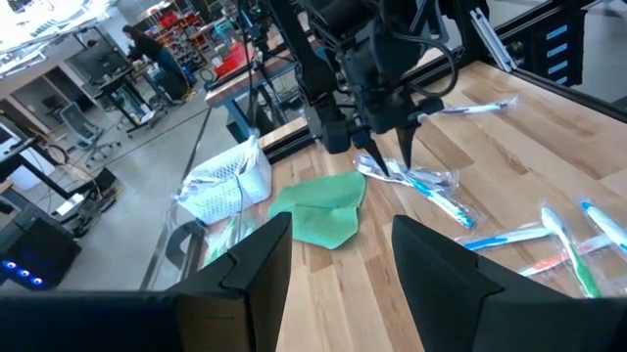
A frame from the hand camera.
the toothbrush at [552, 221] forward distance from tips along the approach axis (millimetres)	222
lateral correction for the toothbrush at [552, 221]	right
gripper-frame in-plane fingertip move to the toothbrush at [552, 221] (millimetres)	right by 257 and down by 112
